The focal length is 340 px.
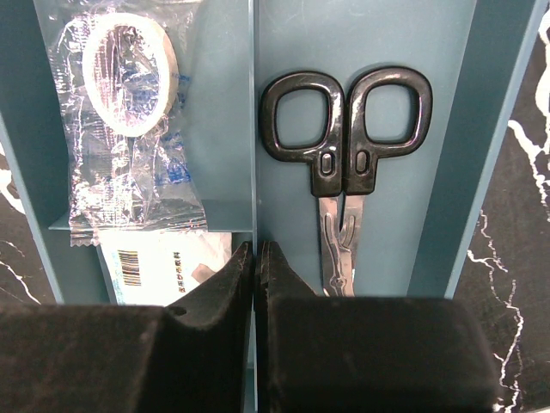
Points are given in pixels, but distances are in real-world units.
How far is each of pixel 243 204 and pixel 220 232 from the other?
0.022 meters

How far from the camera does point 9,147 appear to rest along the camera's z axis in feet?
0.456

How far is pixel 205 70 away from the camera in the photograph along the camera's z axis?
15.6cm

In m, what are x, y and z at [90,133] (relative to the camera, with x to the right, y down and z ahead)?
(-0.081, -0.033, 0.147)

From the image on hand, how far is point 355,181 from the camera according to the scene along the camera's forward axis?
0.555ft

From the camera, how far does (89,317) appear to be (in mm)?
33

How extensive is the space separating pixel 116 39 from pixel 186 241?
0.294 ft

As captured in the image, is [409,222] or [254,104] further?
[409,222]

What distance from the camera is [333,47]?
154mm

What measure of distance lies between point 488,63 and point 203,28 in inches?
4.81

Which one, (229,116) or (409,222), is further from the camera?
(409,222)

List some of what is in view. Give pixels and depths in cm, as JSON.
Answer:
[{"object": "bagged tape roll", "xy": [129, 73], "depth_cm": 13.6}, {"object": "white barcoded packet", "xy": [155, 262], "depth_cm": 16.3}]

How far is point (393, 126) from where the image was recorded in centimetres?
16.8

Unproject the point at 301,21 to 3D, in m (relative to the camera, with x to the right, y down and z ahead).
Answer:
(0.011, -0.084, 0.150)

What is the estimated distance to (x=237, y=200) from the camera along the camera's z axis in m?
0.178

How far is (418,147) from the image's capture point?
0.166 meters

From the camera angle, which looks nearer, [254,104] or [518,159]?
[254,104]

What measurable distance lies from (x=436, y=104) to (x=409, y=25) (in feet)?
0.126
